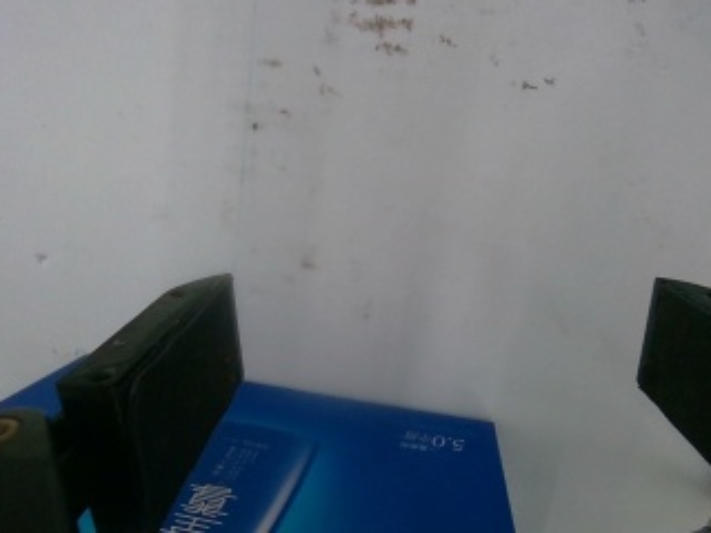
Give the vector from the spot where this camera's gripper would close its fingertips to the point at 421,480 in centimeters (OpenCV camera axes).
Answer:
(1.2, 9.1, 10.8)

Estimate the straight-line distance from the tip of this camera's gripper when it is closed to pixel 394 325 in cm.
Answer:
15.6

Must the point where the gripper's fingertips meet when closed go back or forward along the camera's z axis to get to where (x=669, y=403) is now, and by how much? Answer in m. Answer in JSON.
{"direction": "back", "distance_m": 0.028}

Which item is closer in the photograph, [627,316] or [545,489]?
[627,316]

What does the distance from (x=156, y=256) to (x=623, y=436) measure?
0.283m

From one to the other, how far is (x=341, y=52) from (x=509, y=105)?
0.086 meters

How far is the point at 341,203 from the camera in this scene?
0.254 meters

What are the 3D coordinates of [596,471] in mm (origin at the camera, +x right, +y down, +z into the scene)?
(141, 120, 271)

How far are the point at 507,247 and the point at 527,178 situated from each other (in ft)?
0.119

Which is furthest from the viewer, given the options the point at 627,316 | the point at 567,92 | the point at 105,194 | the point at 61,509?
the point at 105,194

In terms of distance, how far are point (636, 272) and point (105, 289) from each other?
11.57 inches

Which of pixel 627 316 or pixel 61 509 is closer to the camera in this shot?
pixel 61 509

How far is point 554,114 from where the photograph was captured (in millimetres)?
227

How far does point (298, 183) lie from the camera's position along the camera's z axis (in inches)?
10.04

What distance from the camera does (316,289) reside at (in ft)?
0.880

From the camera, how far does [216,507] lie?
0.194m

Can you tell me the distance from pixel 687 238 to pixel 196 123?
0.848 feet

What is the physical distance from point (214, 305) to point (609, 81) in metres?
0.219

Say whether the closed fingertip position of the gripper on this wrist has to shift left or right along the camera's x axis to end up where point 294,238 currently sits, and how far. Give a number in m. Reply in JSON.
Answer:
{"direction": "left", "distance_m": 0.051}

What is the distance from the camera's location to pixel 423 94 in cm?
23.5

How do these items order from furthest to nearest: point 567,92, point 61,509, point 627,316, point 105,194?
1. point 105,194
2. point 627,316
3. point 567,92
4. point 61,509

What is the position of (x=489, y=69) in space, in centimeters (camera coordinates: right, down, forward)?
(6.5, -9.4, 22.7)

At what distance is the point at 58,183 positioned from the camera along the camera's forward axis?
0.276 m

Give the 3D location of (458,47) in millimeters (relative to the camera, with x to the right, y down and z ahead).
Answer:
(49, -105, 227)

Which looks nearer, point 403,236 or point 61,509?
point 61,509

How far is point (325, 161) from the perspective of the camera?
0.821 feet

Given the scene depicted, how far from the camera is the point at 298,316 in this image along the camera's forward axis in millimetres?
274
